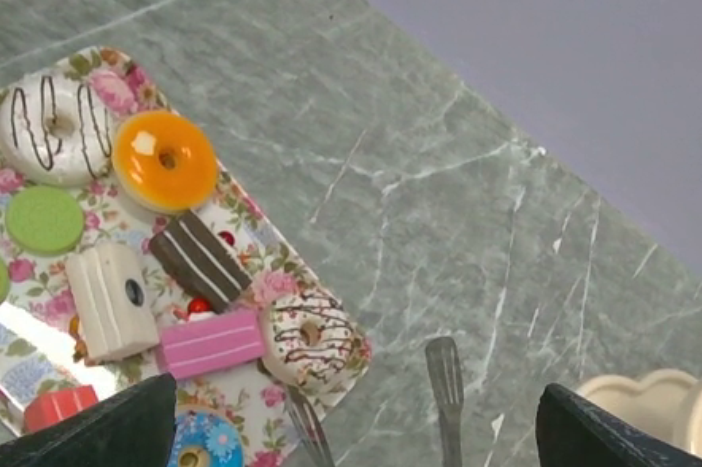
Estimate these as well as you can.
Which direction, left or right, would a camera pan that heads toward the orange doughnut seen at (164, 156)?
Left.
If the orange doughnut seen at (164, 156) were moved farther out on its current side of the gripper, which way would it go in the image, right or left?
Left.
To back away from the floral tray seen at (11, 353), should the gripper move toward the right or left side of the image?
Right.
